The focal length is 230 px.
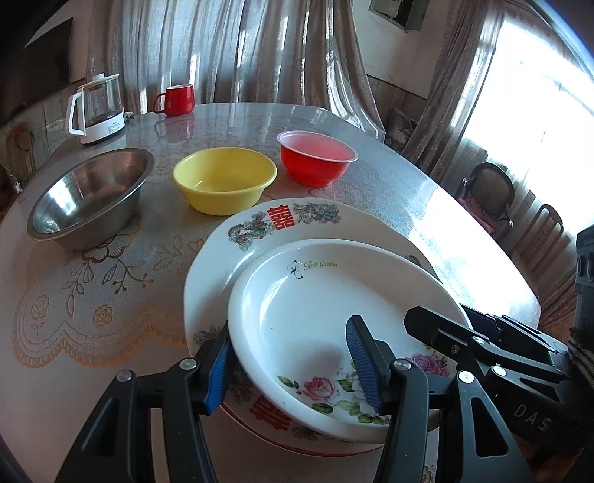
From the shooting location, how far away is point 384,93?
74.96 inches

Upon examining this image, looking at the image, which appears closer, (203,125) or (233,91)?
(203,125)

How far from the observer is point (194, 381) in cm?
6.9

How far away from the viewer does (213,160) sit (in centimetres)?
25.6

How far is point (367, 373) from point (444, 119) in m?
2.49

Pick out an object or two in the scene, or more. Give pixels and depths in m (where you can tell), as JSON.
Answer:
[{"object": "steel bowl", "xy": [89, 197]}, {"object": "glass kettle", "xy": [97, 107]}, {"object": "red bowl", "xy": [315, 156]}, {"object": "table", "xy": [390, 193], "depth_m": 0.349}, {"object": "rose garden plate", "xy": [334, 293], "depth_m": 0.150}, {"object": "yellow bowl", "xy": [224, 178], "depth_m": 0.269}]

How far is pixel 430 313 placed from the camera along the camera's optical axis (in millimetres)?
108

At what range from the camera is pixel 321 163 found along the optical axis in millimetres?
259

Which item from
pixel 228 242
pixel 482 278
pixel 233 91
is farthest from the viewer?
pixel 233 91

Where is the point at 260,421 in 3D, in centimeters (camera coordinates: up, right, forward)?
(-7.6, -1.6, 8.7)

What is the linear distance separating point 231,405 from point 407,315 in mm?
107

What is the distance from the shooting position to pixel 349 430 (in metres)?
0.07

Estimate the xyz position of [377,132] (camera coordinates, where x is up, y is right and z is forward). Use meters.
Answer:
(1.144, 0.737, 1.733)

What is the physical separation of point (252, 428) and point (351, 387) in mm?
58

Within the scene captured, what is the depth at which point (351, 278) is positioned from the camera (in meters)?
0.16

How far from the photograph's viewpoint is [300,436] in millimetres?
85

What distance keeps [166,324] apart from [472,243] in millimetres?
447

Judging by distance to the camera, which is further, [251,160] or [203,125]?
[203,125]
